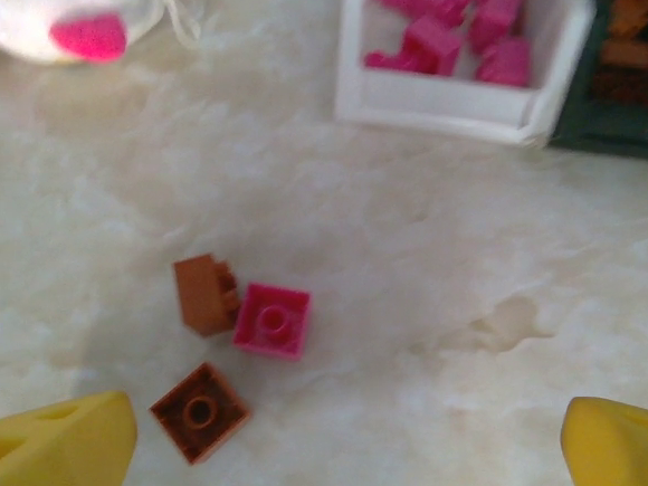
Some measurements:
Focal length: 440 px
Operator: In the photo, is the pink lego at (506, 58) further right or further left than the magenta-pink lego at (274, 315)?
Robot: Right
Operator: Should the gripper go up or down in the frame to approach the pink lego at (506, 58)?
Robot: Up
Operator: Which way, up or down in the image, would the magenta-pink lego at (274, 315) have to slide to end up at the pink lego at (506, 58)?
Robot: Up
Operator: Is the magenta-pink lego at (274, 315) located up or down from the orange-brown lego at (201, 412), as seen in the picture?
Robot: Up
